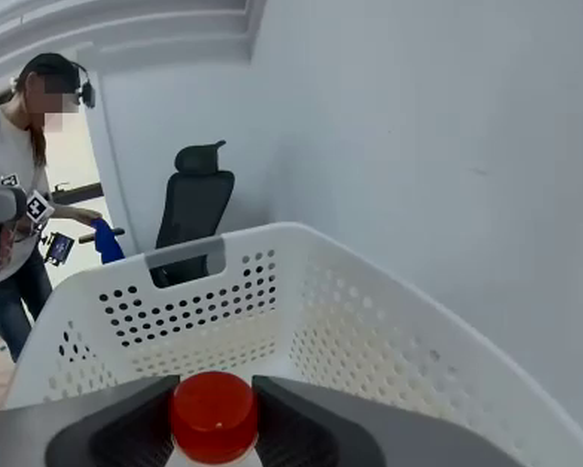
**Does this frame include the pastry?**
no

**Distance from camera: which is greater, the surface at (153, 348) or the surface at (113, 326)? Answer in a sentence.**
As for the surface at (153, 348) and the surface at (113, 326), the farther away is the surface at (153, 348).

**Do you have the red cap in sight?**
yes

